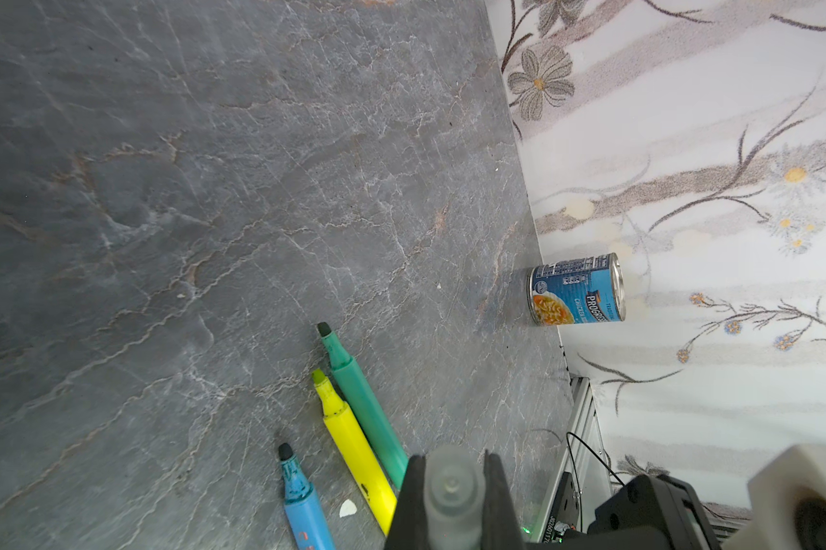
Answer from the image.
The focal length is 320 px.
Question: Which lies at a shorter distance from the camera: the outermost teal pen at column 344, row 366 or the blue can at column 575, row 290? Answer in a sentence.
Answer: Out of the outermost teal pen at column 344, row 366 and the blue can at column 575, row 290, closest to the camera is the outermost teal pen.

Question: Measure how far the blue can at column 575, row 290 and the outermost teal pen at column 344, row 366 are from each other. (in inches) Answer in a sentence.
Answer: The segment joining the blue can at column 575, row 290 and the outermost teal pen at column 344, row 366 has a length of 12.4 in.

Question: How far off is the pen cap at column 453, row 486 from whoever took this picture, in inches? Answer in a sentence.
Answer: The pen cap at column 453, row 486 sits 3.0 in from the camera.

